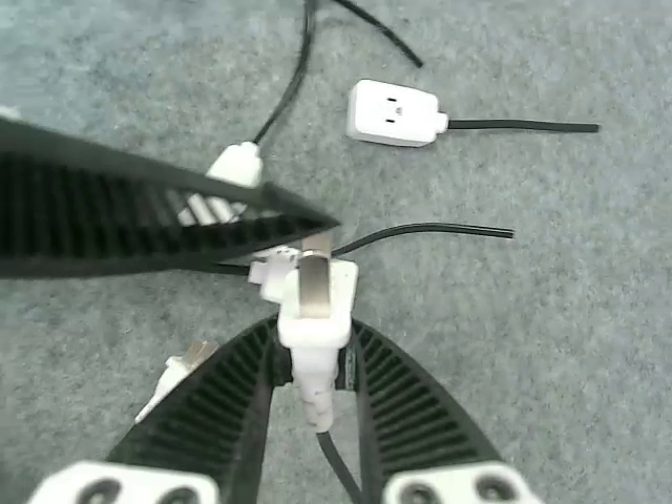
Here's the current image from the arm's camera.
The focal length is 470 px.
How much deeper does pixel (516, 377) sit in the image than pixel (204, 202) in meters? Leave out the unit.

0.221

Quick one: depth of pixel (318, 478) in meters? Leave out the unit.

0.272

Answer this for the image: pixel (411, 436) closer to the camera than pixel (365, 129)?

Yes.

What distance is there between pixel (516, 377) and pixel (204, 202) in meters? Leave out the unit.

0.276

Is the gap between the camera and pixel (245, 429) smaller than 0.2 meters?

Yes.

depth from camera for pixel (343, 439)
In meters, please. Leave out the unit.

0.276

Length of the straight line joining pixel (245, 429) and pixel (365, 129) in meters? Leave out the unit.

0.208

